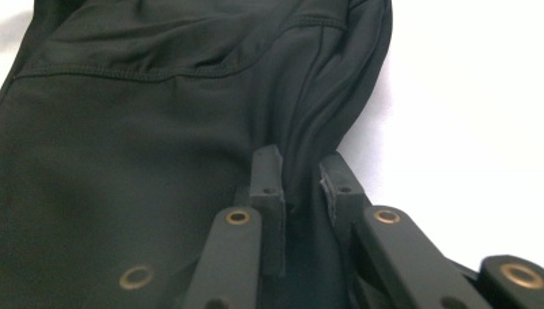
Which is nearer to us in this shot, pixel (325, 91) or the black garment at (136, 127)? pixel (325, 91)
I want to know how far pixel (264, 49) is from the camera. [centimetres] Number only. 15.5
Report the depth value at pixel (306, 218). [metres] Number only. 0.091
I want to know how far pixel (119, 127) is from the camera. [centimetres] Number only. 14.7
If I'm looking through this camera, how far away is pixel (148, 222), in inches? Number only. 4.3
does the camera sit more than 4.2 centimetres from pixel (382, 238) yes
